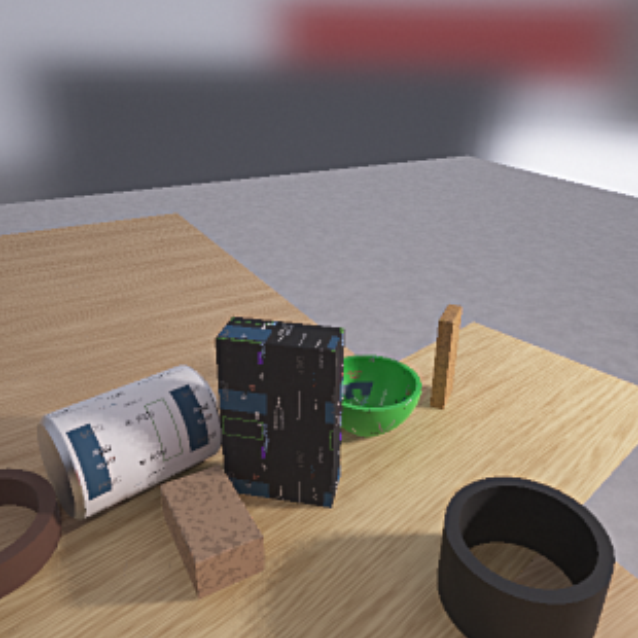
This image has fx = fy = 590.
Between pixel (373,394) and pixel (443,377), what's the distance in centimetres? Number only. 6
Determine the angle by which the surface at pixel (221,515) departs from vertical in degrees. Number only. 90
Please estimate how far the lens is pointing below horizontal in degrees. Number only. 26
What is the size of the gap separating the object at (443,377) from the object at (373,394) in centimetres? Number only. 2
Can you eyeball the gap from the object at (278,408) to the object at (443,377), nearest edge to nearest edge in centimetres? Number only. 13
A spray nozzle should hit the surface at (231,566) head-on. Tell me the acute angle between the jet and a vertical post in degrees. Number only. 90
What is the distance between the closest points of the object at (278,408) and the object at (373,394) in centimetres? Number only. 3
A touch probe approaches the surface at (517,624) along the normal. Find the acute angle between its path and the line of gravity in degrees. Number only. 90
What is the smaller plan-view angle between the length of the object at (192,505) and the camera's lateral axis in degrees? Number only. 61
